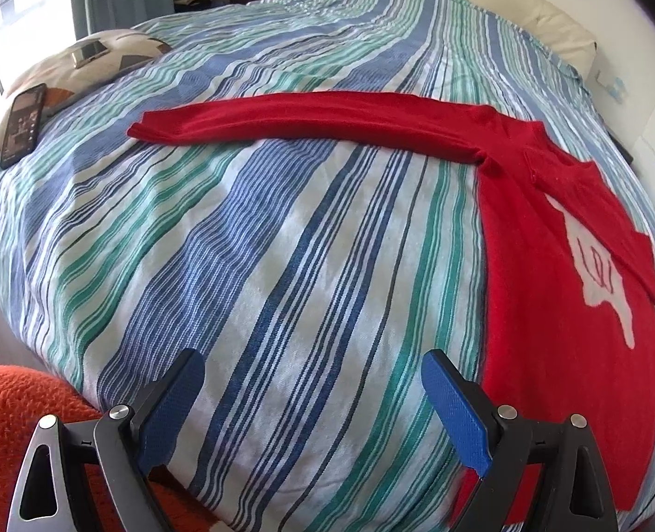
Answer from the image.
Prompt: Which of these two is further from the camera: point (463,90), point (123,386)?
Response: point (463,90)

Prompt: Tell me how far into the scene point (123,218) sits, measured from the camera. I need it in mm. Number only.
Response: 162

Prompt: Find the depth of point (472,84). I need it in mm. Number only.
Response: 402

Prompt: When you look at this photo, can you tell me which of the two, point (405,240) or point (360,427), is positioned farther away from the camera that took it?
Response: point (405,240)

